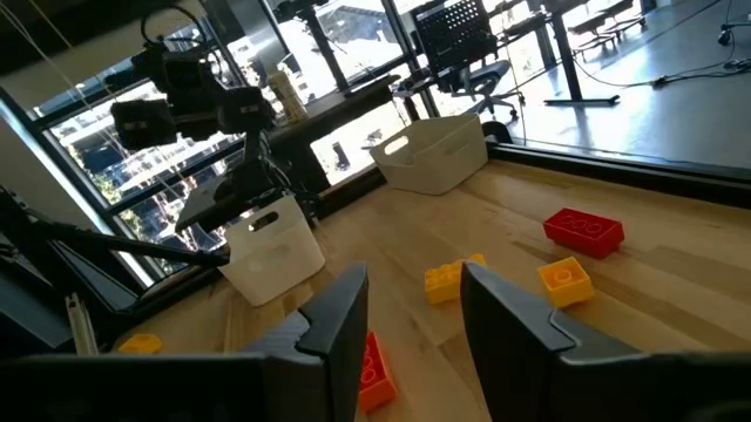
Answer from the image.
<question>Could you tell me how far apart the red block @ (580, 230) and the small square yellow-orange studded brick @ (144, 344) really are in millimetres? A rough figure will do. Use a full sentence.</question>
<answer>The actual distance between the red block @ (580, 230) and the small square yellow-orange studded brick @ (144, 344) is close to 620mm.</answer>
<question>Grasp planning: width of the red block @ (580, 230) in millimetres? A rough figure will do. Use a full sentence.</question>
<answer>The real-world width of the red block @ (580, 230) is close to 38mm.</answer>
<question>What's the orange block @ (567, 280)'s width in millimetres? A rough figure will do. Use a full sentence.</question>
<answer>The orange block @ (567, 280) is approximately 32mm in width.</answer>
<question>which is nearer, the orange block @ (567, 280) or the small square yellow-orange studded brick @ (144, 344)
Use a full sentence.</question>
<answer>Of the two, the orange block @ (567, 280) and the small square yellow-orange studded brick @ (144, 344), the one nearest the camera is the orange block.</answer>
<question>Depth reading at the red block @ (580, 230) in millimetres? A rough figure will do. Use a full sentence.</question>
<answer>The range from the camera to the red block @ (580, 230) is 349mm.</answer>
